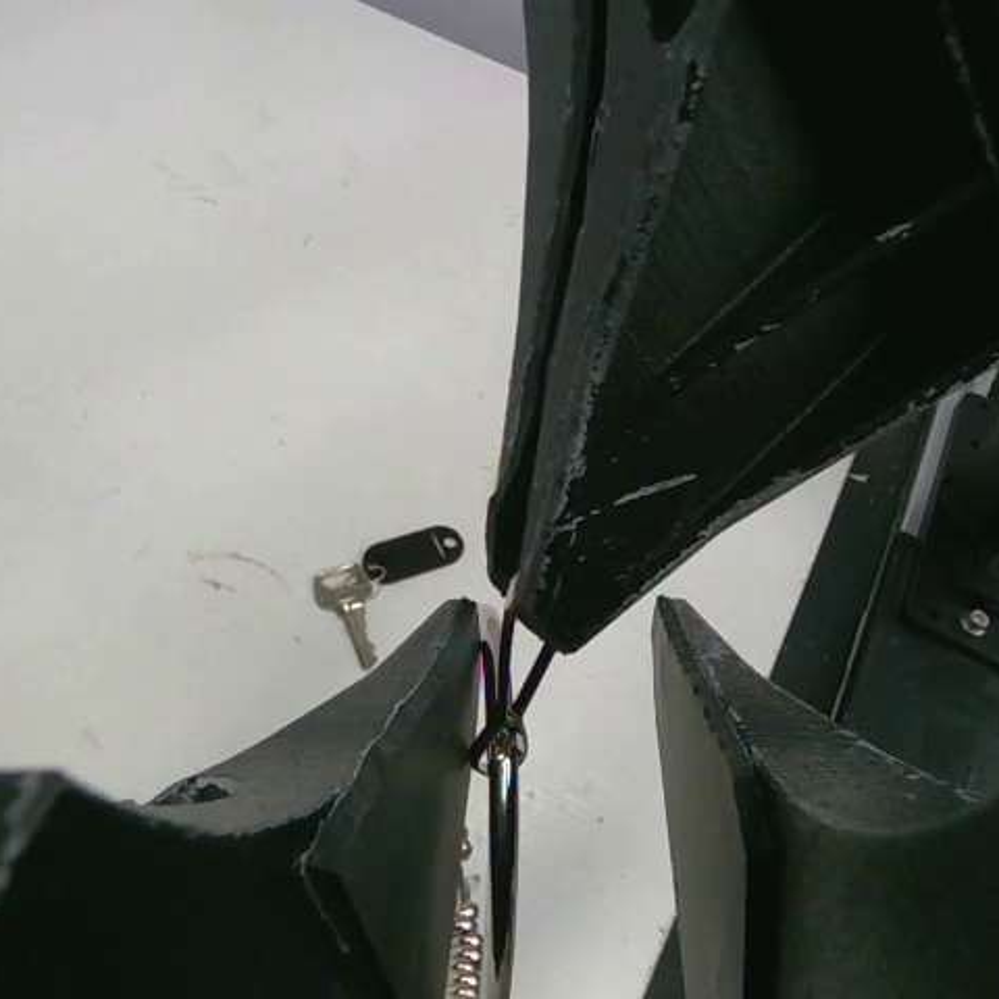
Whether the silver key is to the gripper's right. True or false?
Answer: False.
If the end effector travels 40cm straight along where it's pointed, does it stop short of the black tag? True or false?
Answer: False.
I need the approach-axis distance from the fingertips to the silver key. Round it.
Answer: 15cm.
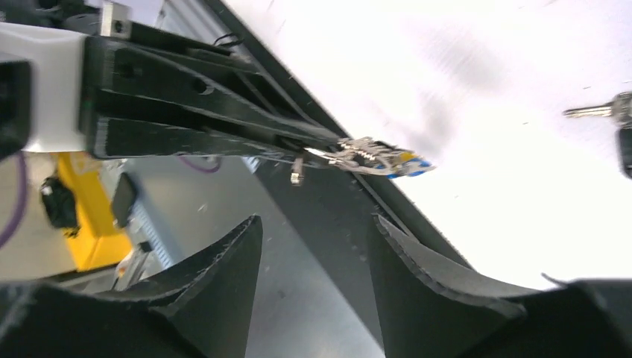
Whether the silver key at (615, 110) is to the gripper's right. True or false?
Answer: True.
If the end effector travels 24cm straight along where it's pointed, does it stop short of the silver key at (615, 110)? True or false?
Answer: False.
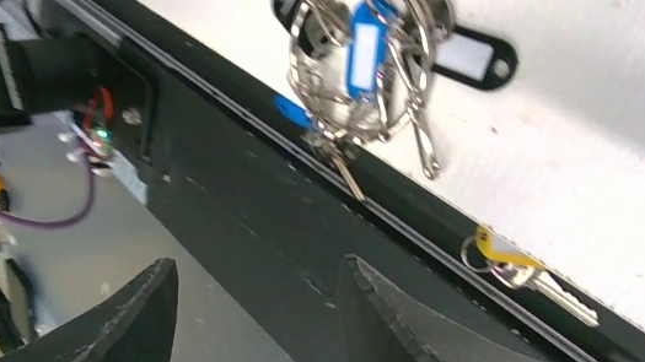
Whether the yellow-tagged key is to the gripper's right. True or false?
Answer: True.
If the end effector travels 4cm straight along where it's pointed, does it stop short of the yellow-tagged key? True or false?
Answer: True.
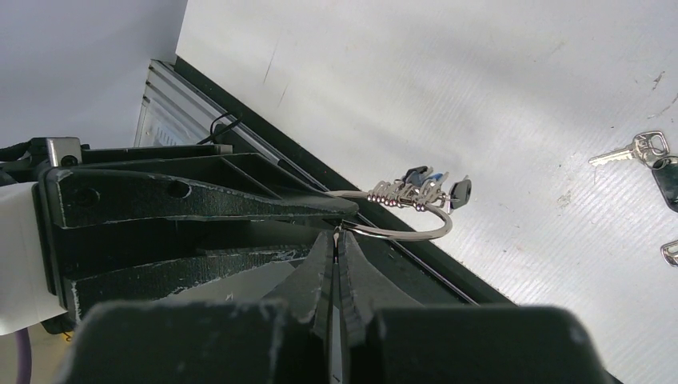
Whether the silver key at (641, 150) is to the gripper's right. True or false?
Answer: True.
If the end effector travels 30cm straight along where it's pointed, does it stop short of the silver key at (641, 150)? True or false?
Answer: False.
